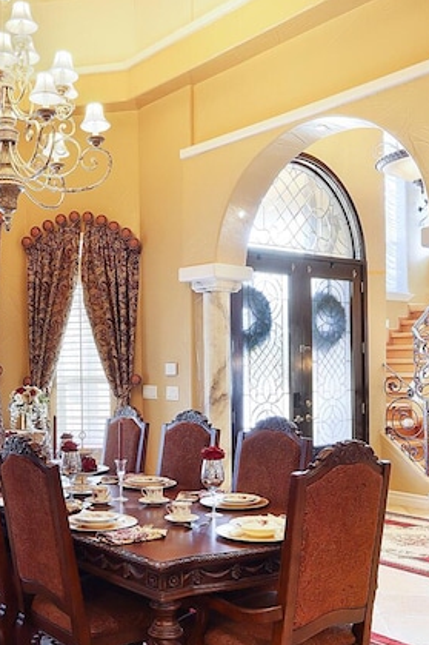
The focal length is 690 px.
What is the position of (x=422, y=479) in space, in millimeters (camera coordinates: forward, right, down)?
(7211, 2061, 1603)

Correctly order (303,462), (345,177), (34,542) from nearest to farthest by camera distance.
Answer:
(34,542)
(303,462)
(345,177)

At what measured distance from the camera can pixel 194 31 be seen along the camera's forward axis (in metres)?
5.68

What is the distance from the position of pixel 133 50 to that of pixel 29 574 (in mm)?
5026

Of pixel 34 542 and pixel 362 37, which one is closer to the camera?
pixel 34 542

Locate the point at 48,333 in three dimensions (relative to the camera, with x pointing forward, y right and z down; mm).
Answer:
(6171, -1521, 105)

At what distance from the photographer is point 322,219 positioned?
7.94 m

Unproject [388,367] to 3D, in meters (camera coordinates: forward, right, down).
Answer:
(8.43, 2.00, 0.55)

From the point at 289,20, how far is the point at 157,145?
1.75 m

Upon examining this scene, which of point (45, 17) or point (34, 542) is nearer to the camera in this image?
point (34, 542)

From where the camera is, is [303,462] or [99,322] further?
[99,322]

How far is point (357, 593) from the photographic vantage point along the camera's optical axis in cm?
248

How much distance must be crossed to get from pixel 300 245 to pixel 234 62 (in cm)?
254

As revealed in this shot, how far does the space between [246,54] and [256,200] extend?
3.57 ft

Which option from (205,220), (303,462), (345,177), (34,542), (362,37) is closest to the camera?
(34,542)

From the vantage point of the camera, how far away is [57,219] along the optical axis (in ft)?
20.5

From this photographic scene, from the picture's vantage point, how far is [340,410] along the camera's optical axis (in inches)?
308

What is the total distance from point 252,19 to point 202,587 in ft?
13.9

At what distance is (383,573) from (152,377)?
8.48ft

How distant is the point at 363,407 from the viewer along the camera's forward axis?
7.85 metres

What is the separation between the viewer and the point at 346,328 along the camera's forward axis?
26.1 ft

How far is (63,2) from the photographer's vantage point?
20.1ft

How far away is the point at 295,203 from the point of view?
7731 mm
